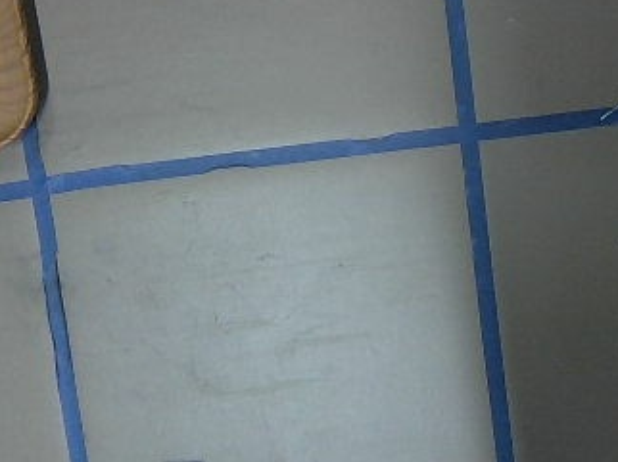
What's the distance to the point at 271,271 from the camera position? 19.9 inches.
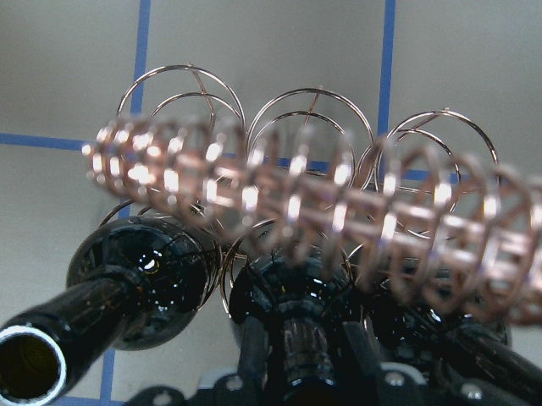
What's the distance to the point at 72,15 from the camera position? 14.6 inches.
